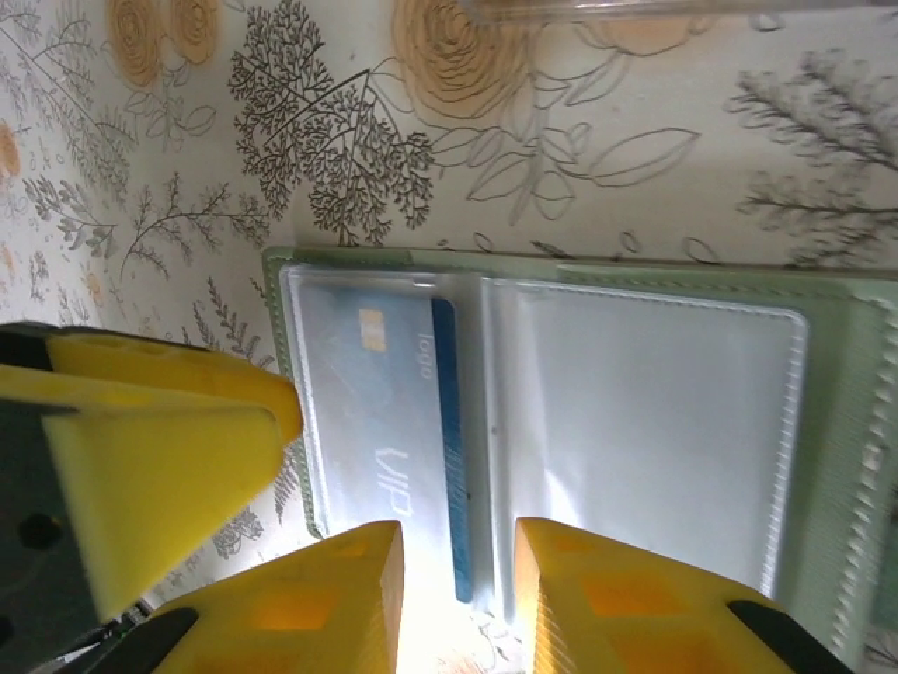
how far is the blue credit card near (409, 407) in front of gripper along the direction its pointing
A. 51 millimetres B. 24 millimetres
A.
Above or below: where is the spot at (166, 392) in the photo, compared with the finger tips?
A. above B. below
A.
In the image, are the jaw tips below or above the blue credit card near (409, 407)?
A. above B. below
B.
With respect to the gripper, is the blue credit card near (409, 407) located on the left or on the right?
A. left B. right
A.
